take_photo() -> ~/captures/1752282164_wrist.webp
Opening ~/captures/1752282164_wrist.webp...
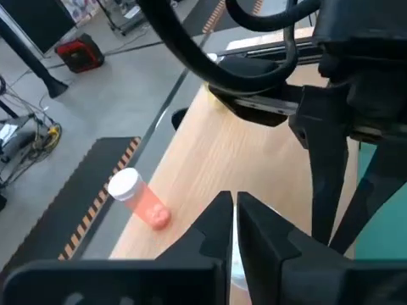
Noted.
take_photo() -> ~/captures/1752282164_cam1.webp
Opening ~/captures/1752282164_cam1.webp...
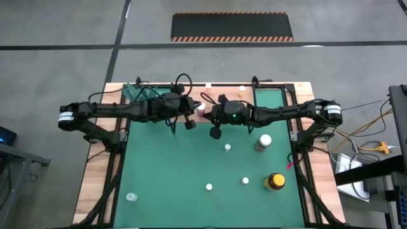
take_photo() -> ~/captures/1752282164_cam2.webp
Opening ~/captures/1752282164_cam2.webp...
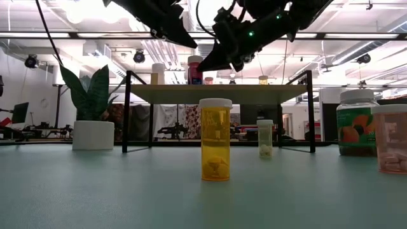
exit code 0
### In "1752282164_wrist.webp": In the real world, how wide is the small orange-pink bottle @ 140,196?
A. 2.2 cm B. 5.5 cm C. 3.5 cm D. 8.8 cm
A. 2.2 cm

